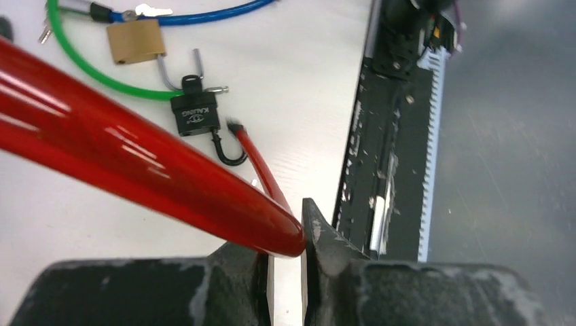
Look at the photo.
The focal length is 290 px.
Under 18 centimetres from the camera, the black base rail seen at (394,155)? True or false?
False.

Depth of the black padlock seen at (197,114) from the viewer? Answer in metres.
0.37 metres.

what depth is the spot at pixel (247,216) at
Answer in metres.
0.07 metres.

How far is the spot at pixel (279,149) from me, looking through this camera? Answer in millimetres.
396 millimetres.

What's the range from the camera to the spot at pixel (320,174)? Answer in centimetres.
40 centimetres.

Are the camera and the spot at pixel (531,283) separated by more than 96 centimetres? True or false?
False.

